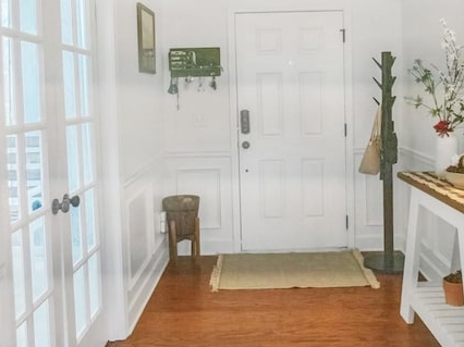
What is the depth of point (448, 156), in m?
2.422
